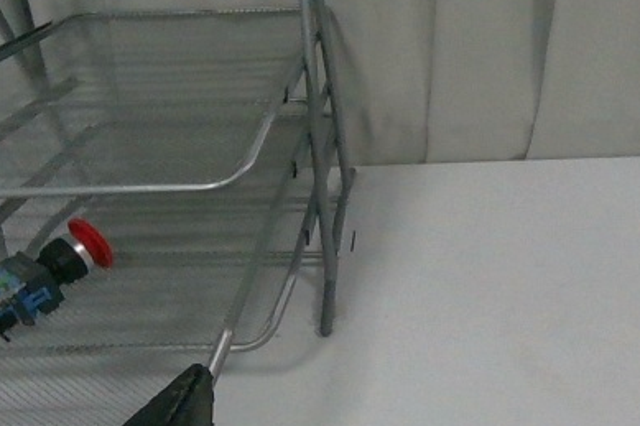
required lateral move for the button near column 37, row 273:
left
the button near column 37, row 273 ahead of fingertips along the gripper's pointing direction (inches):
9
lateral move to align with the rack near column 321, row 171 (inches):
3 to the left
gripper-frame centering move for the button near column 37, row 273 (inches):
9 to the left / 6 down
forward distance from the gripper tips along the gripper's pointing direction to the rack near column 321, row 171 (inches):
15
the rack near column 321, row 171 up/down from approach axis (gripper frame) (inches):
6 down
